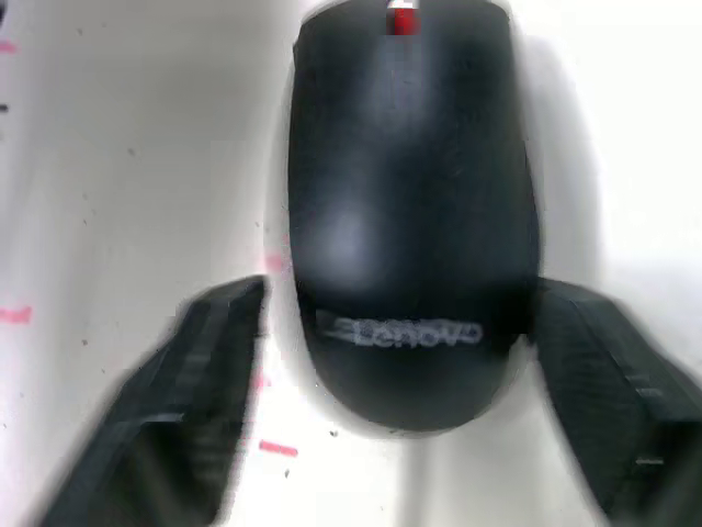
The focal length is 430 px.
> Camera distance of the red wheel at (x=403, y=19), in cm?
10.7 centimetres
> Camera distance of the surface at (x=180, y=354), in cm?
6.7 centimetres
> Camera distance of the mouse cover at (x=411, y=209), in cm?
9.8 centimetres
